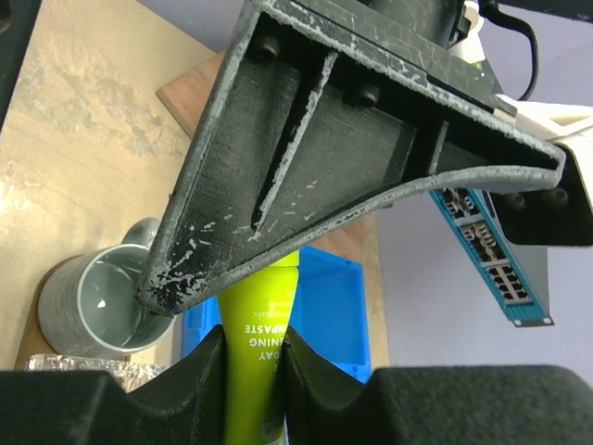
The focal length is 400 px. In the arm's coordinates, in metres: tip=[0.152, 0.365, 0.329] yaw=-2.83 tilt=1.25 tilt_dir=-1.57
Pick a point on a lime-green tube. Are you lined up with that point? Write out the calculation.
Lime-green tube: at (257, 301)
Spot straight below the gripper: (15, 366)
Error right in the image: about -0.018 m, after correcting for the viewing angle (in raw pixels, the point is right of the landing spot)
Error up in the image: about 0.003 m
Image right, in the arm's axes = (cos(yaw), sin(yaw)) = (cos(-2.83), sin(-2.83)) = (-0.952, -0.307)
Image up, in the arm's axes = (-sin(yaw), cos(yaw)) = (0.307, -0.952)
Move = error right * image right + error up * image up = -0.018 * (-0.952, -0.307) + 0.003 * (0.307, -0.952) = (0.018, 0.003) m
New position = tip + move = (0.152, 0.365) + (0.018, 0.003) = (0.170, 0.368) m
Length of the move = sqrt(0.018^2 + 0.003^2) = 0.018 m
Lined up (within 0.02 m)? 0.018 < 0.02, so yes
